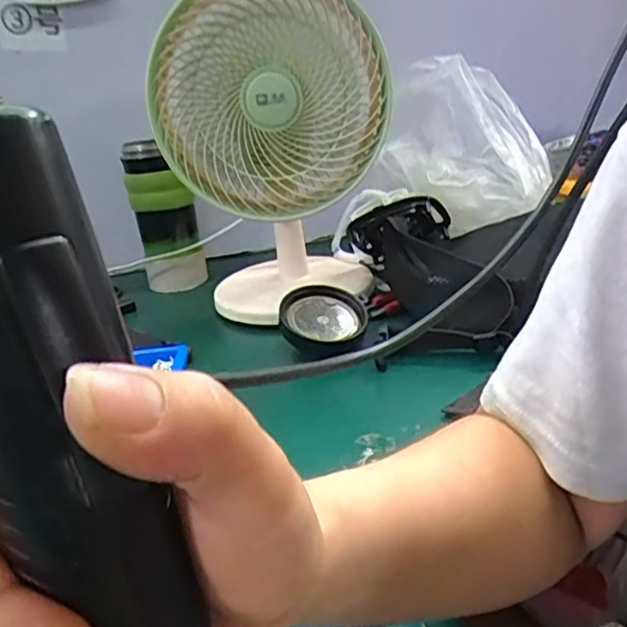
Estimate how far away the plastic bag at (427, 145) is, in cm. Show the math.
Opposite edges: (363, 182), (550, 182)
Physical size ≈ 22.5 cm
Size in pixels = 550 - 363 = 187 px
Focal length ≈ 610 px
Distance from the camera = focal length × physical size / size in pixels = 610 × 22.5 / 187 = 73.4 cm
